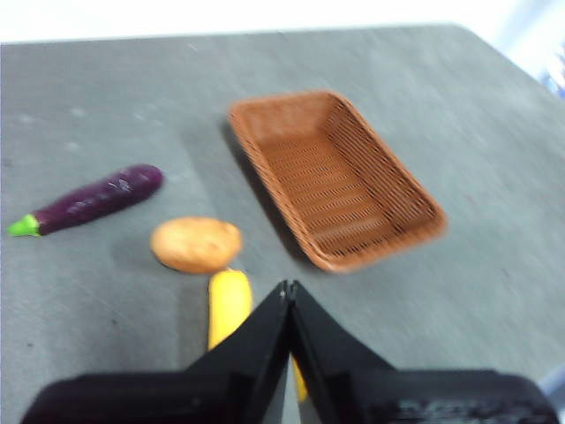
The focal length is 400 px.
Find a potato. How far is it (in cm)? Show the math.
Location: (197, 245)
Endpoints: (151, 244), (241, 244)
Apparent span = 241 - 151 = 90 px
Physical span ≈ 9.2 cm
Distance = focal length · physical span / apparent span = 400 · 9.2 / 90 = 40.9 cm
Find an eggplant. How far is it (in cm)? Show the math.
Location: (134, 183)
Endpoints: (79, 188), (92, 220)
Apparent span = √((92 - 79)² + (220 - 188)²) = 35 px
Physical span ≈ 3.8 cm
Distance = focal length · physical span / apparent span = 400 · 3.8 / 35 = 43.4 cm
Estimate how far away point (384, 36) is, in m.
0.921
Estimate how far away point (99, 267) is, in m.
0.434
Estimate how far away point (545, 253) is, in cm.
57.7
